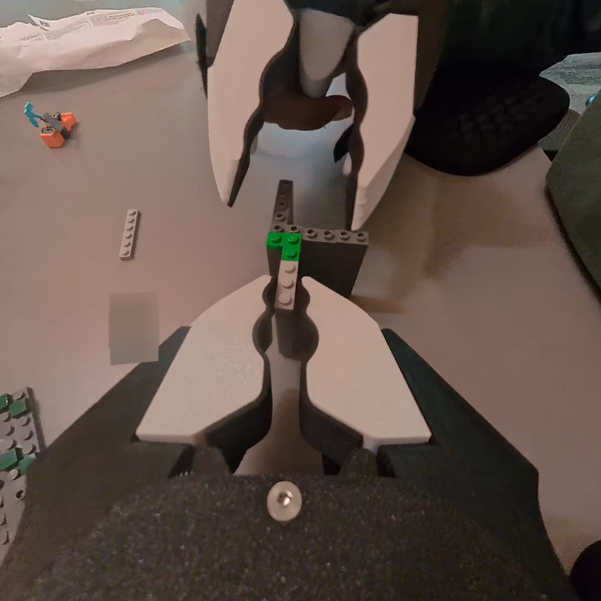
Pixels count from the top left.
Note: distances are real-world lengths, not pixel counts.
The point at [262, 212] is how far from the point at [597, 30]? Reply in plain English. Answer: Going straight from the point at [597, 30] to the point at [262, 212] covers 32.1 centimeters.
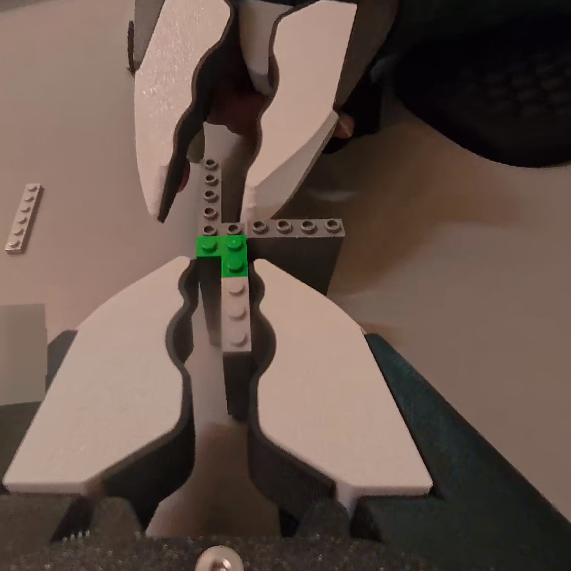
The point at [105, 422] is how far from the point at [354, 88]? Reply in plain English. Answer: Going straight from the point at [354, 88] to the point at [105, 422] covers 13.6 centimeters.
